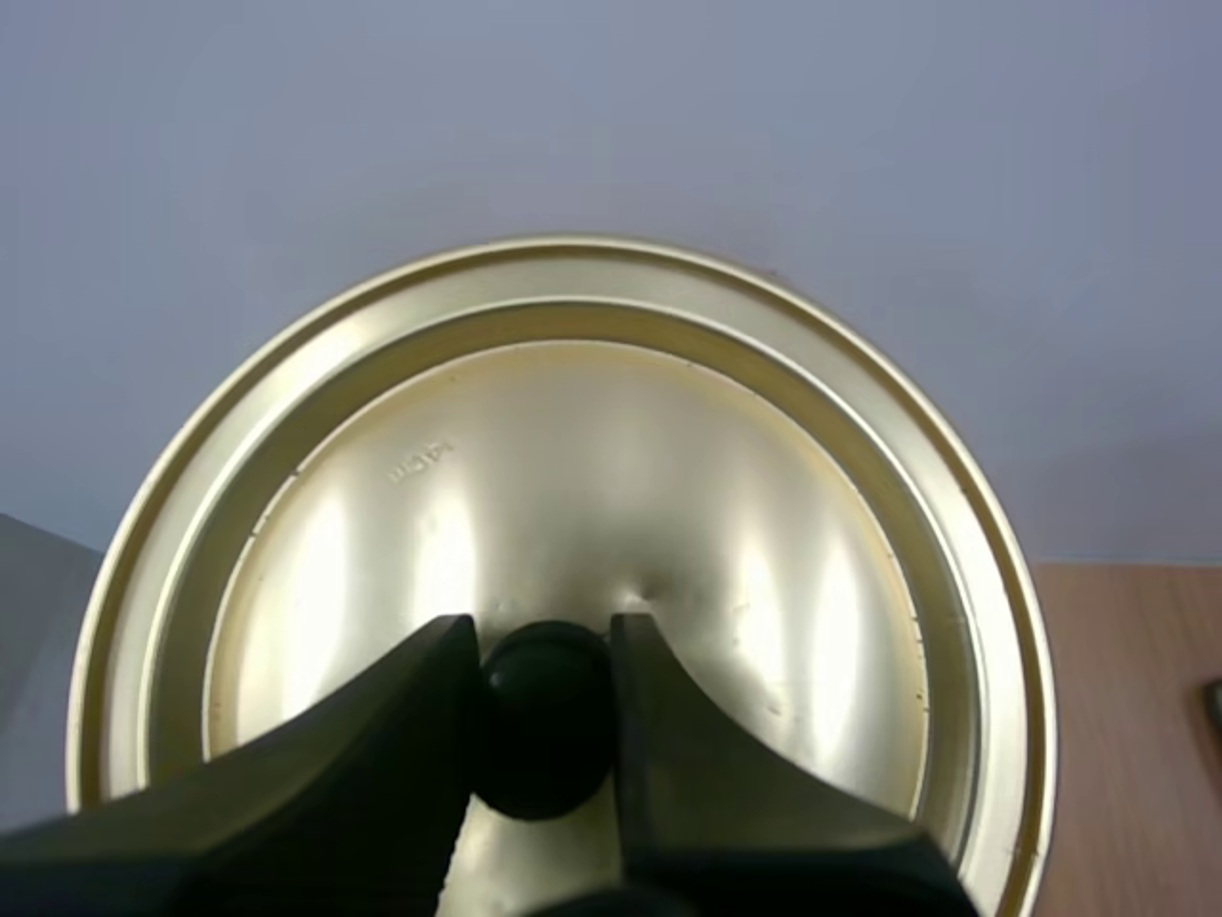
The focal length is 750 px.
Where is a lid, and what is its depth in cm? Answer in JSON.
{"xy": [520, 430], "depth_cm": 14.6}
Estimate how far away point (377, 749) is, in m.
0.079
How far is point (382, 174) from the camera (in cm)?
17.4
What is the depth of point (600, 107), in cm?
15.5
